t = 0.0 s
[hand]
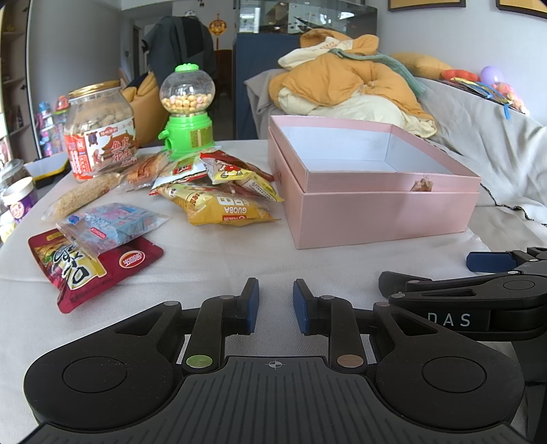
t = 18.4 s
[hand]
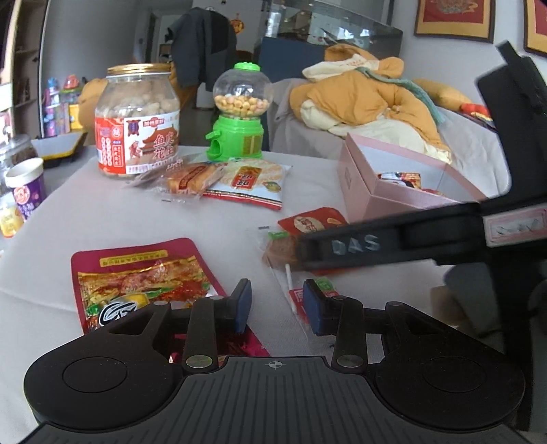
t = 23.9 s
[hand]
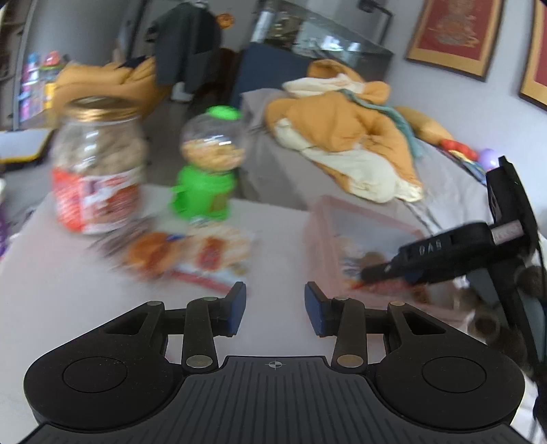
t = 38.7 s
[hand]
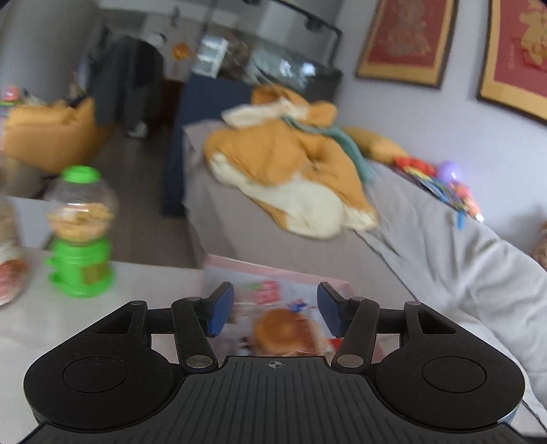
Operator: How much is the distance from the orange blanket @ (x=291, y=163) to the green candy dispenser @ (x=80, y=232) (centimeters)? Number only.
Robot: 77.0
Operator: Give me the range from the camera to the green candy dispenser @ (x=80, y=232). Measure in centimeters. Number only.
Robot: 21.3
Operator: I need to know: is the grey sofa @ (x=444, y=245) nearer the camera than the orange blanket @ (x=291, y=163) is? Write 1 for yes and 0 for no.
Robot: 1
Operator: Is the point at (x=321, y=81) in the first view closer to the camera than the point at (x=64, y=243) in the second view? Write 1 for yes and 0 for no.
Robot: 0
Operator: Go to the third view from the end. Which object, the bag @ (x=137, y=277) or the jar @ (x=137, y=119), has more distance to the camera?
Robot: jar
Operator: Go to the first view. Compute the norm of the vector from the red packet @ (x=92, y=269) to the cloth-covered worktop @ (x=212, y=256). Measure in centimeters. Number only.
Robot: 9.4
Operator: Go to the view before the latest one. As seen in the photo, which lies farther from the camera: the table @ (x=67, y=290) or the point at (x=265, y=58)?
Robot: point at (x=265, y=58)
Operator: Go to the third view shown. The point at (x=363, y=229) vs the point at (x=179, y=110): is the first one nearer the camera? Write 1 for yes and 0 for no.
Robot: 1
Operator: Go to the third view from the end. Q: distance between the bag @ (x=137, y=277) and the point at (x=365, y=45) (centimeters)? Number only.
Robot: 205.8
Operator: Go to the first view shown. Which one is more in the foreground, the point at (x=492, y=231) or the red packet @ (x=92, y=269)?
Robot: red packet @ (x=92, y=269)
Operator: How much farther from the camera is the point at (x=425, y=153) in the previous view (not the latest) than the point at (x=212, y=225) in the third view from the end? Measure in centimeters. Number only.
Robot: 77.0
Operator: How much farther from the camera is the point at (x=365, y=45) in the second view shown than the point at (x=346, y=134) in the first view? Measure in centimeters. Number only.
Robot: 112.0
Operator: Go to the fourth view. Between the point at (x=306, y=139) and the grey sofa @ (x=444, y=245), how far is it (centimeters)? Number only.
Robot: 68.6
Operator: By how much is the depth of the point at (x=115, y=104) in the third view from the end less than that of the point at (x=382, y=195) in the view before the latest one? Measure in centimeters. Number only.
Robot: 55.8
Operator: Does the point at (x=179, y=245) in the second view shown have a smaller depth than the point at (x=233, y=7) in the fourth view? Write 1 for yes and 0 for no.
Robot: 1
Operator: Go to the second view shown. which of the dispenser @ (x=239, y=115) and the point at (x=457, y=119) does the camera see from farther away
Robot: point at (x=457, y=119)
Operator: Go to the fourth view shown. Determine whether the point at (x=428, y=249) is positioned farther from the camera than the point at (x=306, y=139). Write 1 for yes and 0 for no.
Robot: 0
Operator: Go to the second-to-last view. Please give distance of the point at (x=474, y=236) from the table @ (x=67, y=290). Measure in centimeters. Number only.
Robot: 34.9
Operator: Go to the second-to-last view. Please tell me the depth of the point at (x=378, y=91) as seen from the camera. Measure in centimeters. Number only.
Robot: 107.0
